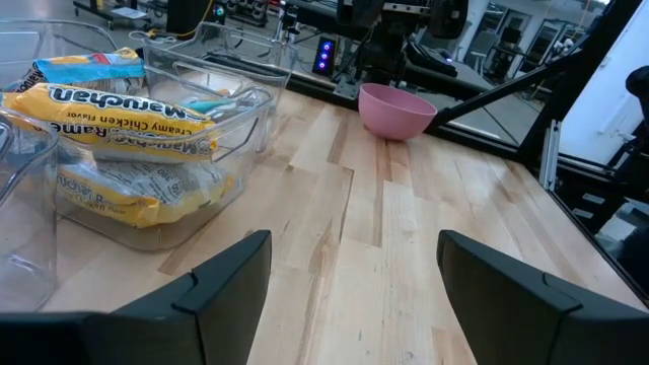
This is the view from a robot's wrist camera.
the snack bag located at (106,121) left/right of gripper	left
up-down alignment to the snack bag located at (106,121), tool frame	up by 0.022 meters
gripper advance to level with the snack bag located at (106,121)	0.121 meters
